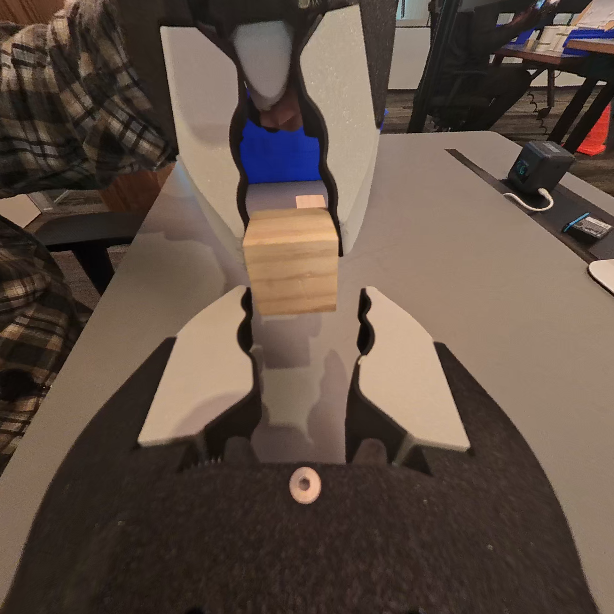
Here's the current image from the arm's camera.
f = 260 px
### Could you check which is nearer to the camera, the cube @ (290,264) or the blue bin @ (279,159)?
The cube.

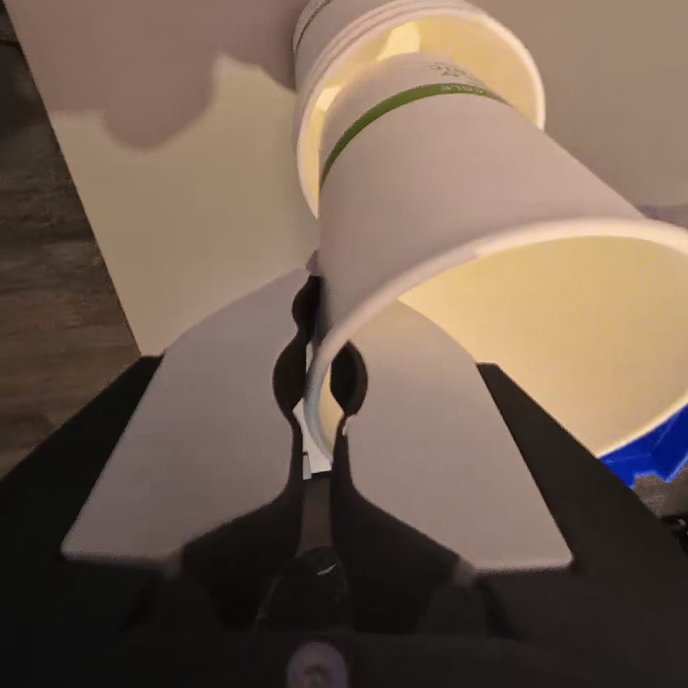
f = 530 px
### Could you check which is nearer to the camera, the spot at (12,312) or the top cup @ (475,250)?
The top cup @ (475,250).

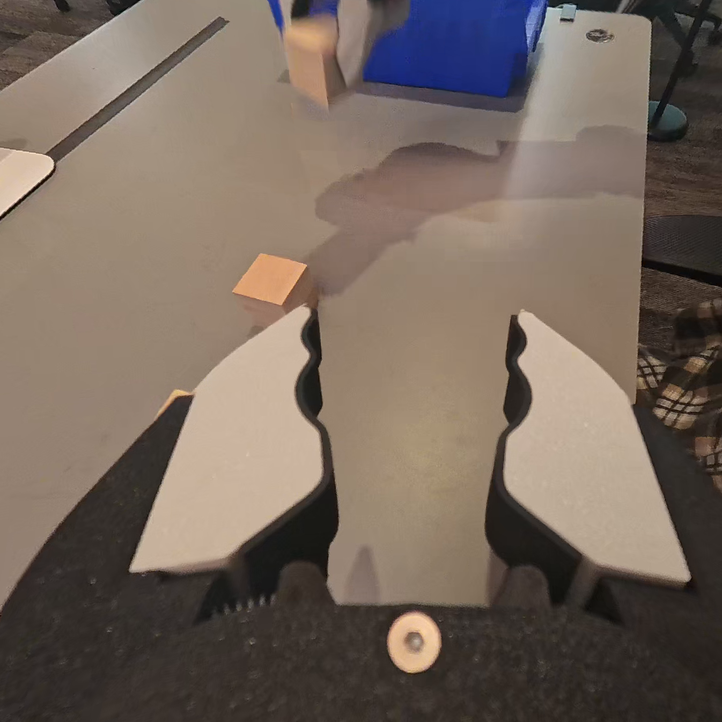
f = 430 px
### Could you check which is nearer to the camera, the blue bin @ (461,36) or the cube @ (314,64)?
The cube.

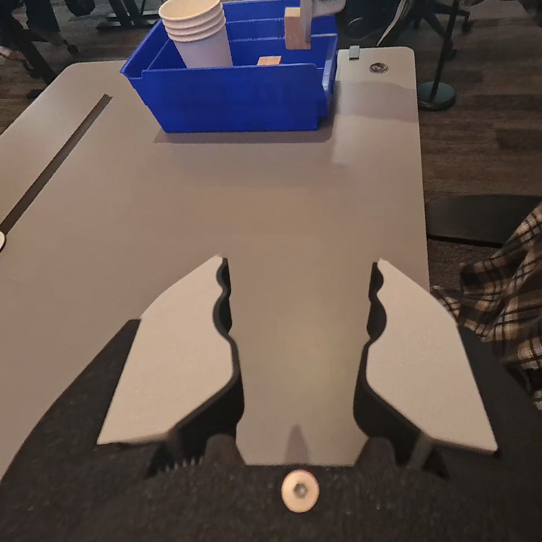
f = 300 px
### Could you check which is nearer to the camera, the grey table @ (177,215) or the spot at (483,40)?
The grey table @ (177,215).

